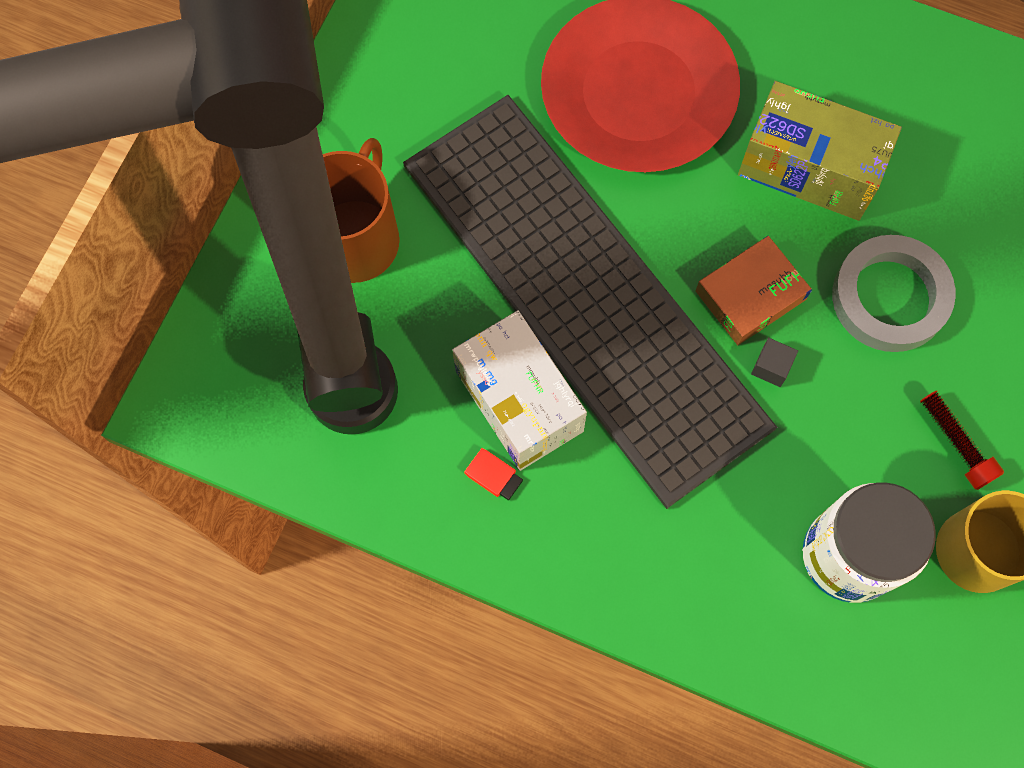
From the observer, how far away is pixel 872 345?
1.224 metres

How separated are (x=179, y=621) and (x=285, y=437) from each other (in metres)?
0.986

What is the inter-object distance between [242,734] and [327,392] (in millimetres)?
1113

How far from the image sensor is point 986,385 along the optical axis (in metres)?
1.217

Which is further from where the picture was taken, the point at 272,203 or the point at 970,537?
the point at 970,537

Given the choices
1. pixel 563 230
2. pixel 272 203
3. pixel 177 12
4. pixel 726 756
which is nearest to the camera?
pixel 272 203

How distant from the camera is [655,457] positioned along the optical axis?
118.3cm

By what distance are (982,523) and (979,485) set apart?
3.7 cm

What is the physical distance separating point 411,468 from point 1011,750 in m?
0.591

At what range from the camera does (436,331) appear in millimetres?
1240

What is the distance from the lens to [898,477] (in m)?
1.192

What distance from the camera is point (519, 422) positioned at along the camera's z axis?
1.139 m

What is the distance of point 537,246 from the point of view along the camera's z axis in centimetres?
124.6

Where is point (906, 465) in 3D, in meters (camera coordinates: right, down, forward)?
(0.370, 0.076, 1.195)

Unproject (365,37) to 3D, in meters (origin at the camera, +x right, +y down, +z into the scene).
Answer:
(-0.154, -0.363, 1.336)

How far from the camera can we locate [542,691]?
2.039m

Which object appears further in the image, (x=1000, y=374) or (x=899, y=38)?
(x=899, y=38)

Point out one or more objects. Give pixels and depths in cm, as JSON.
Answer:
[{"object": "plug", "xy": [493, 474], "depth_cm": 118.7}, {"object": "bolt", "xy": [962, 443], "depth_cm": 118.1}]
